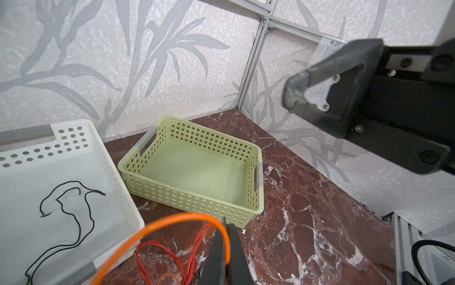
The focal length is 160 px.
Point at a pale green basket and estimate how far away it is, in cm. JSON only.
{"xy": [193, 171], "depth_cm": 44.0}
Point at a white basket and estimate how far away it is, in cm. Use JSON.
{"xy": [38, 166], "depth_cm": 33.5}
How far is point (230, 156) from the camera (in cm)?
50.3
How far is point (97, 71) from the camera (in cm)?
37.5
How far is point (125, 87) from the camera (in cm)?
43.6
